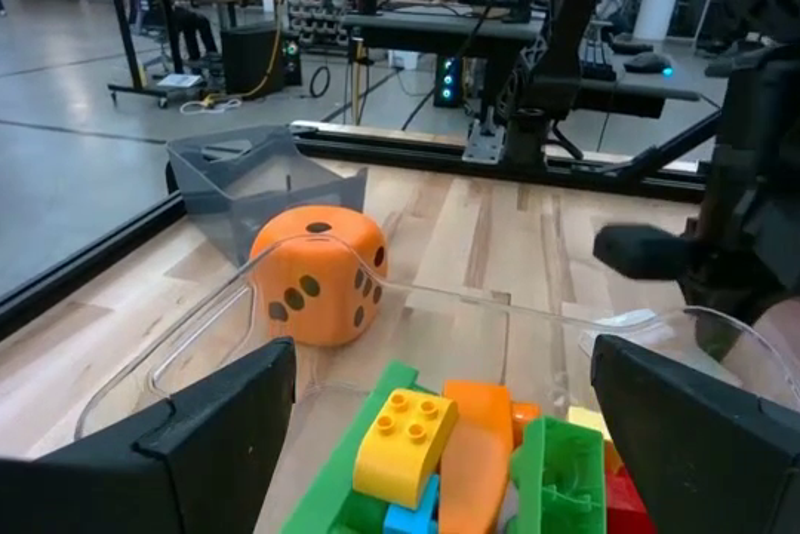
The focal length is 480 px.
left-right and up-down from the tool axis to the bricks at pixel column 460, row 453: Right by 1.7 cm, down by 11.1 cm.
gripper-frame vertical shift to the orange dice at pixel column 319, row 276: Down by 5.6 cm.
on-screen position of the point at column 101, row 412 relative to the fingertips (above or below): Below.
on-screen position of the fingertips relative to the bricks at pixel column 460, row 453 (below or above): Above.
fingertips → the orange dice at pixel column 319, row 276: 22.0 cm.
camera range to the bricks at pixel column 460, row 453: 23.9 cm.
